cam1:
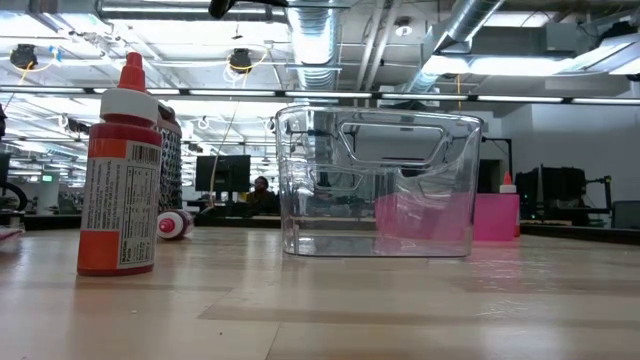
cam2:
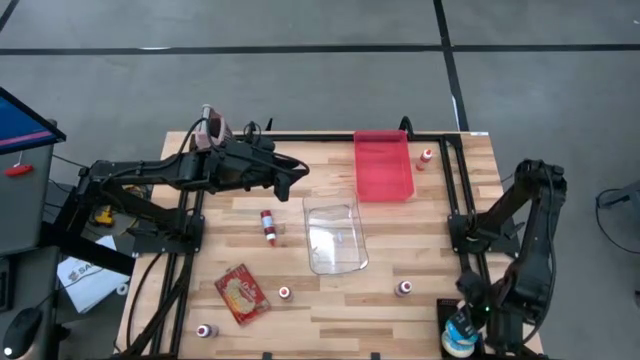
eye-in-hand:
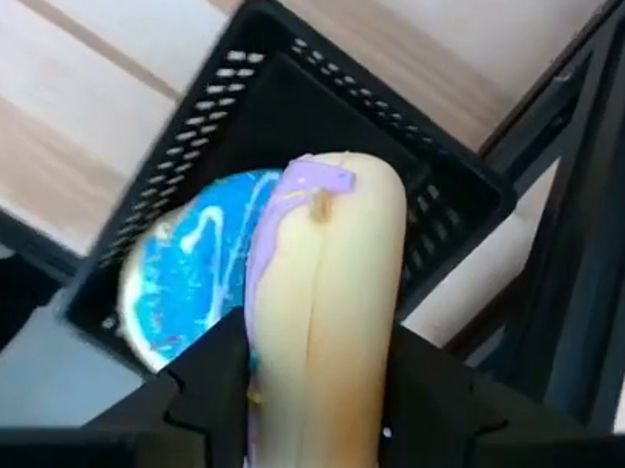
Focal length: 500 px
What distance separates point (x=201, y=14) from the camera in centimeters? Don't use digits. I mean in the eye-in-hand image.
Twenty centimetres.
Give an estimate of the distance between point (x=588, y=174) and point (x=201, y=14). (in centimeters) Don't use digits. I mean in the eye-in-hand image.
Fifteen centimetres.
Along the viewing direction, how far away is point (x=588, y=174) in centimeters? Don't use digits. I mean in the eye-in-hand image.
Fifteen centimetres.
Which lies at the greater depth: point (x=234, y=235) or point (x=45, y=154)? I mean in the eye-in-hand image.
Point (x=45, y=154).
